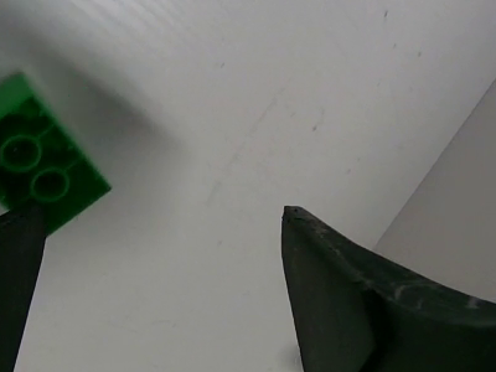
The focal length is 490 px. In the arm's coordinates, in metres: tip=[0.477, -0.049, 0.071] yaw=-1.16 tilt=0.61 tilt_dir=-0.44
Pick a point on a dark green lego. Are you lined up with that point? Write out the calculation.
Dark green lego: at (6, 140)
Going straight down, the gripper lands at: (101, 146)
Error right in the picture ≈ -0.036 m
Error up in the picture ≈ 0.019 m
Picture right, in the arm's axes = (cos(yaw), sin(yaw)) = (cos(-1.16), sin(-1.16)) = (0.399, -0.917)
Picture up, in the arm's axes = (-sin(yaw), cos(yaw)) = (0.917, 0.399)
Move = error right × picture right + error up × picture up = -0.036 × (0.399, -0.917) + 0.019 × (0.917, 0.399) = (0.003, 0.041) m
Goal = tip + move = (0.477, -0.049) + (0.003, 0.041) = (0.480, -0.008) m
Length of the move = √(0.003² + 0.041²) = 0.041 m
Lined up (within 0.02 m)? 0.041 ≥ 0.02, so no
